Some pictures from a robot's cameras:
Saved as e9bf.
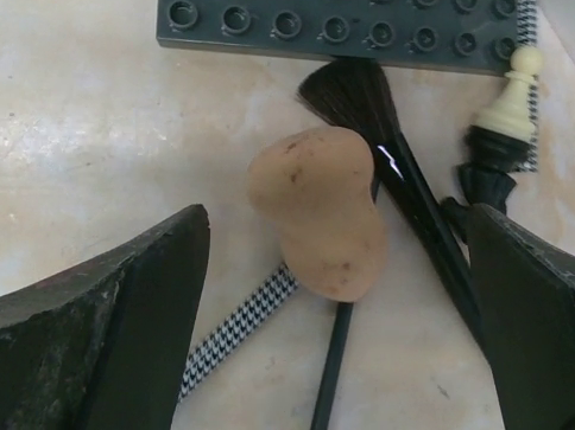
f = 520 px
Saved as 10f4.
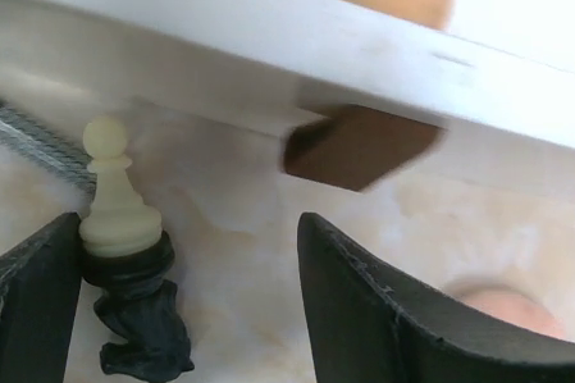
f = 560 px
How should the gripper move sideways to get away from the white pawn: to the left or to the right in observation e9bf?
left

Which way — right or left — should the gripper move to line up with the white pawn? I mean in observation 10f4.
left

